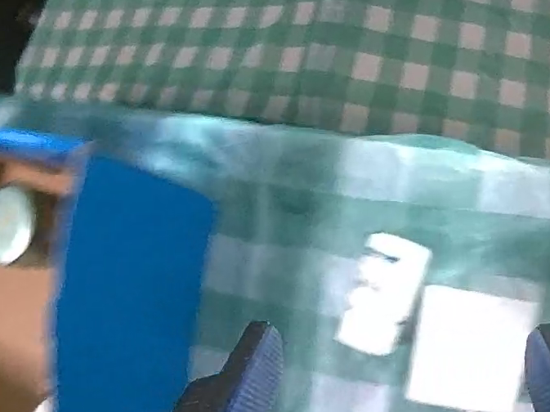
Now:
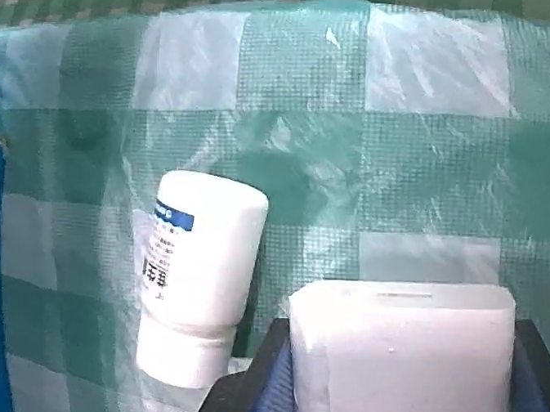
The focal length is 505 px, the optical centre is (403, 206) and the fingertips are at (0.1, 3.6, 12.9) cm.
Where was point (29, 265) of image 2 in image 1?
[232, 283]
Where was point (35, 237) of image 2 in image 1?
[241, 265]
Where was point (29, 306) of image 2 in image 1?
[226, 310]
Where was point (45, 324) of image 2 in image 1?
[240, 324]
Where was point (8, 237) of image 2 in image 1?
[213, 264]
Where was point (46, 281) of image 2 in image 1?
[249, 294]
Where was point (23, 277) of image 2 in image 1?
[225, 291]
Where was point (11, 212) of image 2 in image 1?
[219, 247]
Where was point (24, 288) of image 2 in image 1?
[224, 298]
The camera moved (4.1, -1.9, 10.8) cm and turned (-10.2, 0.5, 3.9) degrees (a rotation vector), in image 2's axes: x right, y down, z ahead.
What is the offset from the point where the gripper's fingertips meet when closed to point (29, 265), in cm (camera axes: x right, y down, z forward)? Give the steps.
In image 1: (232, 283)
Lens distortion: too large to triangulate
Depth ~ 13.5 cm
Right of the camera ~ -12.6 cm
Down from the camera ~ 2.0 cm
From the fingertips = (right, down, depth) - fingertips = (-12.6, 2.0, 13.5) - (0.1, 3.6, 12.9) = (-12.7, -1.6, 0.6) cm
Between the fingers? no
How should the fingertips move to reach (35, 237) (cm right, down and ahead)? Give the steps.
In image 1: (241, 265)
Lens distortion: too large to triangulate
Depth ~ 13.4 cm
Right of the camera ~ -12.1 cm
Down from the camera ~ 1.0 cm
From the fingertips = (right, down, depth) - fingertips = (-12.1, 1.0, 13.4) - (0.1, 3.6, 12.9) = (-12.2, -2.6, 0.5) cm
Between the fingers? no
